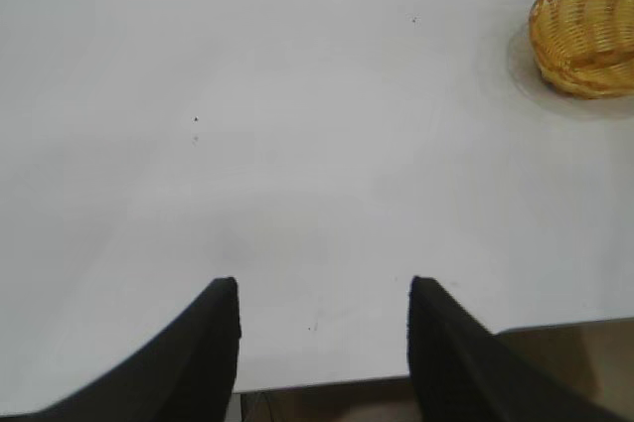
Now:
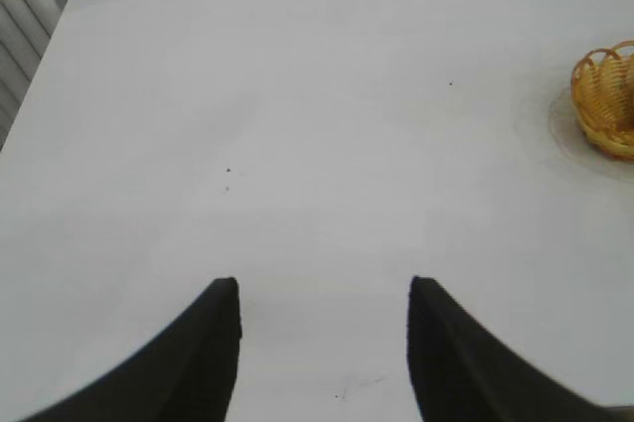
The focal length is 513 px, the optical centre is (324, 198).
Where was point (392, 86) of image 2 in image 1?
[355, 25]
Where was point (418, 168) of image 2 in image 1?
[382, 110]
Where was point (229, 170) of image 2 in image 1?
[196, 119]
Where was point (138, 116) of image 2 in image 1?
[98, 62]
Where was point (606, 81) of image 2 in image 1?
[564, 17]
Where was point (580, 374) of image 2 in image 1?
[525, 298]
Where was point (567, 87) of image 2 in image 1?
[526, 24]
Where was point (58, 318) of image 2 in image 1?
[41, 270]
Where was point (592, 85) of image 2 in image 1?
[550, 22]
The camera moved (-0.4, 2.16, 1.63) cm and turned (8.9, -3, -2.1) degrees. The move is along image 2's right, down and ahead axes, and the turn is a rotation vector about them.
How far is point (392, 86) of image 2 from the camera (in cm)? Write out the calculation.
Match in image 1: (355, 25)
Lens distortion: small
Corrected for the turn = (355, 25) rotated by (-8.9, 3, 2.1) degrees = (385, 111)
Shift in y = 111 - 86 = 25 px
Pixels from centre = 111 - 198 = -87 px
Depth = (focal length × move down - pixels from centre × move ahead) / shift = (513 × 2.16 - (-87) × 1.63) / 25 = (1108.08 - (-141.81)) / 25 = 1249.89 / 25 = 50.0 cm
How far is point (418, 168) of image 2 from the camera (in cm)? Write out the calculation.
Match in image 1: (382, 110)
Lens distortion: small
Corrected for the turn = (382, 110) rotated by (-8.9, 3, 2.1) degrees = (410, 193)
Shift in y = 193 - 168 = 25 px
Pixels from centre = 193 - 198 = -5 px
Depth = (focal length × move down - pixels from centre × move ahead) / shift = (513 × 2.16 - (-5) × 1.63) / 25 = (1108.08 - (-8.15)) / 25 = 1116.23 / 25 = 44.6 cm
